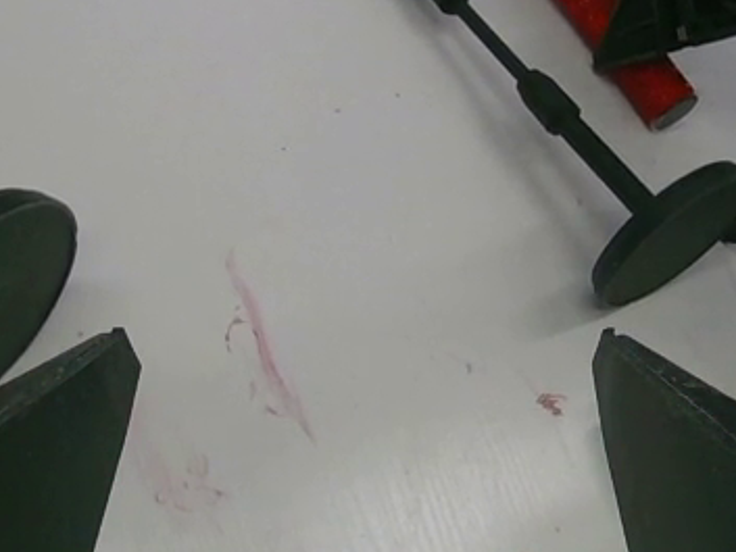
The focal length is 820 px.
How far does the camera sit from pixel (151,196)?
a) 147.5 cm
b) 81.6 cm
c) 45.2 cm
c) 45.2 cm
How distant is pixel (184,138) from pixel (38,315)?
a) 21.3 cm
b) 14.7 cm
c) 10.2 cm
b) 14.7 cm
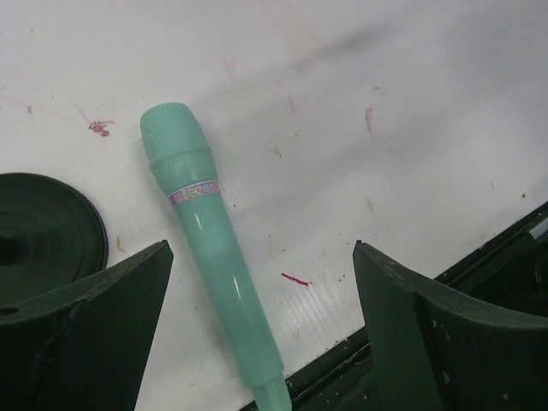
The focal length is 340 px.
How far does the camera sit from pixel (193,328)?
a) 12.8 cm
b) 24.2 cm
b) 24.2 cm
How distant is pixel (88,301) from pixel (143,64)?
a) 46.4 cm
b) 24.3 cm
b) 24.3 cm
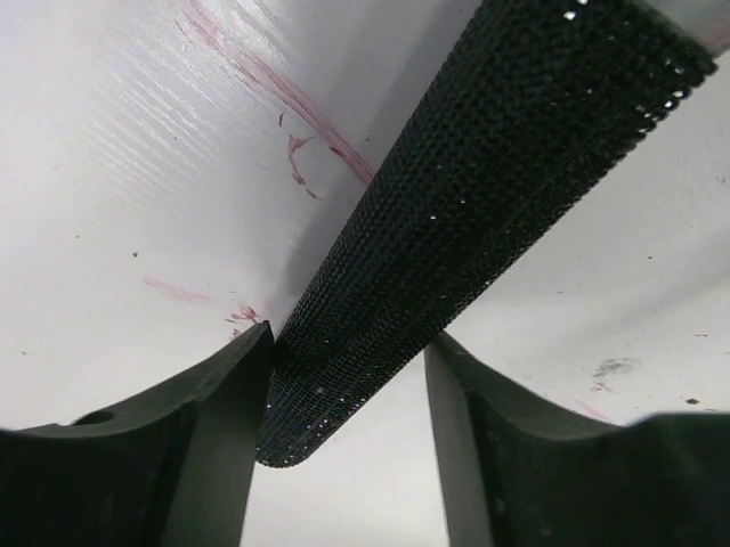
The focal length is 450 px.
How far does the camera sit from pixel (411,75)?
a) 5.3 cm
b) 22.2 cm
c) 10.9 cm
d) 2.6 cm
c) 10.9 cm
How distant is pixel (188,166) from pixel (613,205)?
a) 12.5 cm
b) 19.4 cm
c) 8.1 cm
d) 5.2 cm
a) 12.5 cm
